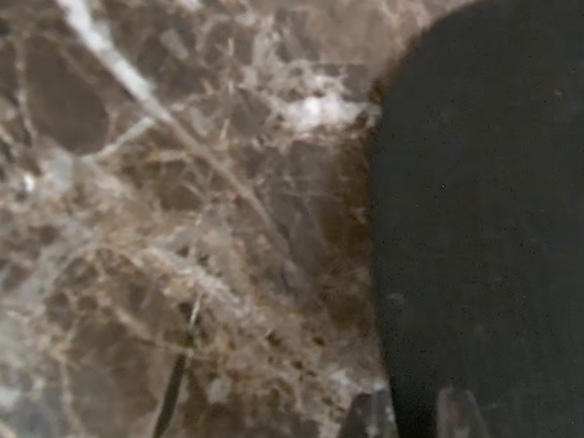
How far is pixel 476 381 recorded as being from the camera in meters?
0.10

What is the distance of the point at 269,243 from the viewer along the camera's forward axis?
4.47 inches

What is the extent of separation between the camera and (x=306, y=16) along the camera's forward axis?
11.1 cm

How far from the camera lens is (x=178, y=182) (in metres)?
0.11

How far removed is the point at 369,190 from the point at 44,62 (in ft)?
0.23

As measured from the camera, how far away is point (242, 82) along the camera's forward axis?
0.358 feet

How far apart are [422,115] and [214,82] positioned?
46 mm

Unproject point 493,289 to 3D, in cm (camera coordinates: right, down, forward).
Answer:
(4.3, 1.4, 10.0)

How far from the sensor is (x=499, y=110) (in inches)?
4.12

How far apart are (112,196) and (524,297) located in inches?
3.38

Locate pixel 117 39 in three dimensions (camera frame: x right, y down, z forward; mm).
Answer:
(-33, -34, 103)

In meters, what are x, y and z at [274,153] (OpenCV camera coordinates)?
(-0.003, -0.014, 0.112)

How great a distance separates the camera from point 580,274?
99mm

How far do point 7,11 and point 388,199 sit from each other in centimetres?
8.0

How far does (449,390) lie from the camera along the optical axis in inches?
3.69

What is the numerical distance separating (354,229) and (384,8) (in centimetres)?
5.2

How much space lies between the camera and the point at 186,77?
0.350 feet

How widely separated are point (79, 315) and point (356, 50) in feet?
0.25
